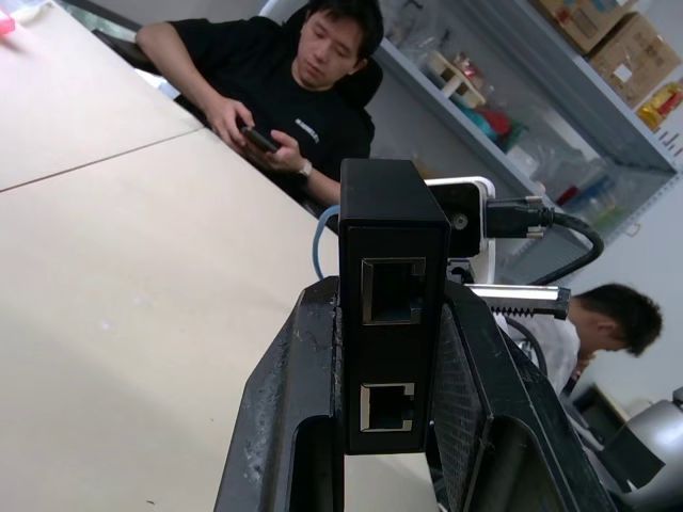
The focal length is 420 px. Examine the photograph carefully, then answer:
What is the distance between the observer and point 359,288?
0.080 metres

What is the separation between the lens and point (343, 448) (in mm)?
61

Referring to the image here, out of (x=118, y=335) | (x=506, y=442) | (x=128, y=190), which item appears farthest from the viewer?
(x=128, y=190)

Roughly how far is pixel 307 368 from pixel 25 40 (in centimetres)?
53.6

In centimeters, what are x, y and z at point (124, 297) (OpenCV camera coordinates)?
(-14.0, 2.5, 26.9)

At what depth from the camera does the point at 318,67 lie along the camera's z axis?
98.8cm

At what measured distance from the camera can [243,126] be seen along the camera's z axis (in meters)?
0.830

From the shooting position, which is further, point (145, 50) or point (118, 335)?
point (145, 50)

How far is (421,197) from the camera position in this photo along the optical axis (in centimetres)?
8.8

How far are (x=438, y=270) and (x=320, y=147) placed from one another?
3.385 ft

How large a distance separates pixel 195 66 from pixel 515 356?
1.074 metres

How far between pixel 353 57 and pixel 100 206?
0.828 m

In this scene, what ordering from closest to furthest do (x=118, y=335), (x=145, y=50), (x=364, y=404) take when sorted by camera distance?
(x=364, y=404)
(x=118, y=335)
(x=145, y=50)

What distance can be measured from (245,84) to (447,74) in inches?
35.07

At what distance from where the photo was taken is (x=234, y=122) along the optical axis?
81.0 centimetres

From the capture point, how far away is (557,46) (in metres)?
1.389

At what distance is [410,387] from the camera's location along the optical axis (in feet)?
0.289

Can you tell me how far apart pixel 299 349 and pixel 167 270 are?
283mm

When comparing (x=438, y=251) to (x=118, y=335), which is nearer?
(x=438, y=251)

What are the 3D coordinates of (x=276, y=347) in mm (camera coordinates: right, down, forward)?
(-11, 16, 74)

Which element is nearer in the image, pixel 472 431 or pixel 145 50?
pixel 472 431

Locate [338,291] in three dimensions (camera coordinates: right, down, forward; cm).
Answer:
(-0.1, 0.7, 8.3)

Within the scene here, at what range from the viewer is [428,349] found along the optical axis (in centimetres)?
8.5
